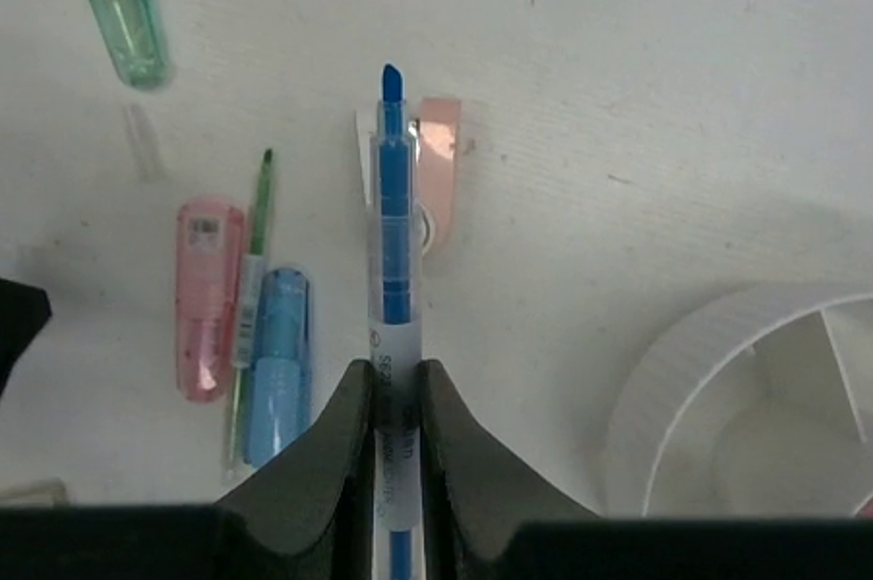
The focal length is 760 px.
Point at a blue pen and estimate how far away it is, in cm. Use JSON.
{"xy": [281, 408], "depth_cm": 31.5}
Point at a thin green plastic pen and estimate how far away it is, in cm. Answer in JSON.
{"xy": [260, 221], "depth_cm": 32.3}
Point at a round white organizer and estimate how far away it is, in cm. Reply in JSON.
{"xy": [792, 399], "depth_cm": 25.5}
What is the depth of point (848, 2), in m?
0.305
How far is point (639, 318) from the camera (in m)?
0.317
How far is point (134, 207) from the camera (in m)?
0.330
